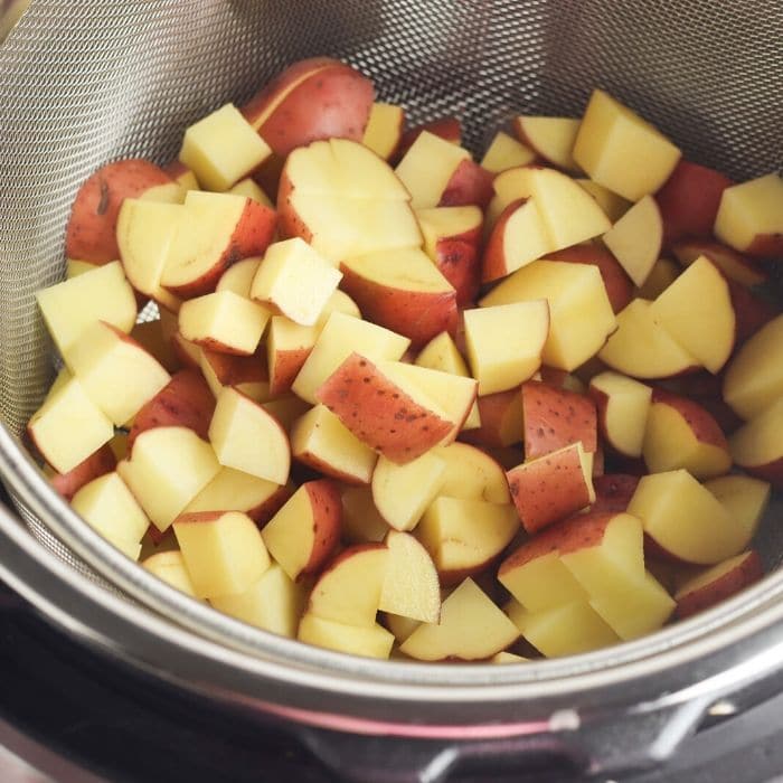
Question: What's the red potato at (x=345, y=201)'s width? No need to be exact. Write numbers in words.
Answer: Four centimetres.

